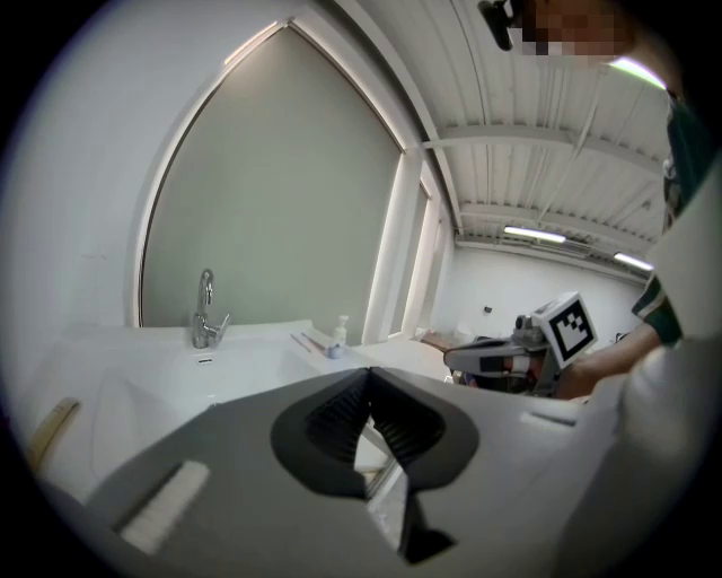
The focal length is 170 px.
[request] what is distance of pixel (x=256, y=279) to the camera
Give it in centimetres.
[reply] approx. 72.3 cm
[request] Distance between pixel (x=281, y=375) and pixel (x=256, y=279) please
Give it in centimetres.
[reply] approx. 44.7 cm
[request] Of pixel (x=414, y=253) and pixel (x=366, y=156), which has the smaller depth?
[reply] pixel (x=366, y=156)
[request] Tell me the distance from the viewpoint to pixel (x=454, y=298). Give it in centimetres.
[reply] approx. 400.4 cm
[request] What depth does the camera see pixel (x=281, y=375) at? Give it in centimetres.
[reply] approx. 56.6 cm
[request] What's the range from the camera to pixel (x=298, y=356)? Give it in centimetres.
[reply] approx. 58.7 cm
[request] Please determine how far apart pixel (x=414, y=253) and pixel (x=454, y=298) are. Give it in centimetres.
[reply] approx. 241.9 cm
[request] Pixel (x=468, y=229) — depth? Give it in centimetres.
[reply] approx. 375.7 cm
